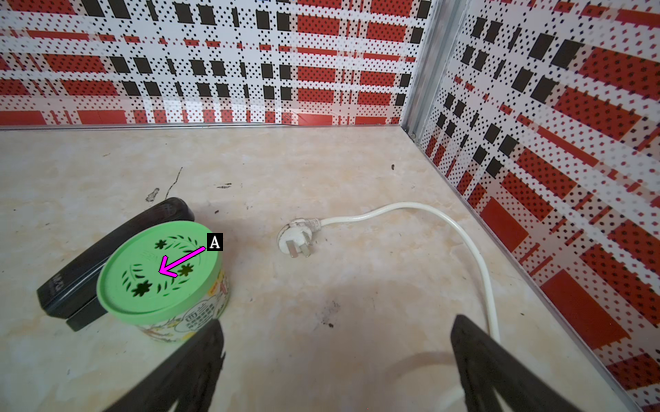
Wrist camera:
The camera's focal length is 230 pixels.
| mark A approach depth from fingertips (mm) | 54 |
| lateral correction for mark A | left |
